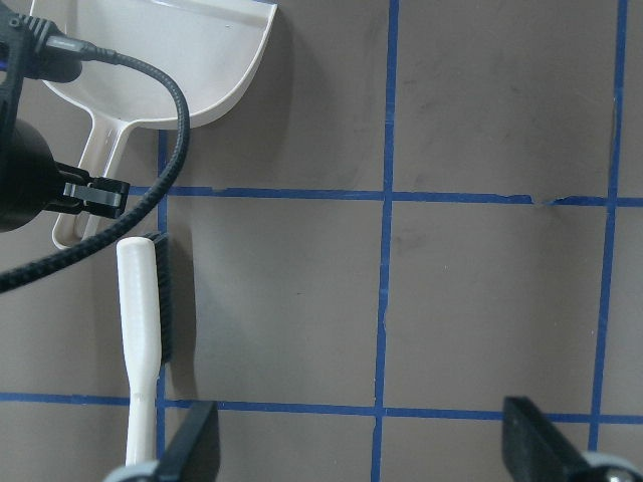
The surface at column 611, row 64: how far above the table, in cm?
0.0

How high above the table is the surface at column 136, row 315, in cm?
5.5

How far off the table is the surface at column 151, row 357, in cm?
5.3

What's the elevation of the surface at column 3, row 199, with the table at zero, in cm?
24.8

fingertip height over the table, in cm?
34.7

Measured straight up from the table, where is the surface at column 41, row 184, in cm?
22.3

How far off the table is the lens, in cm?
50.2

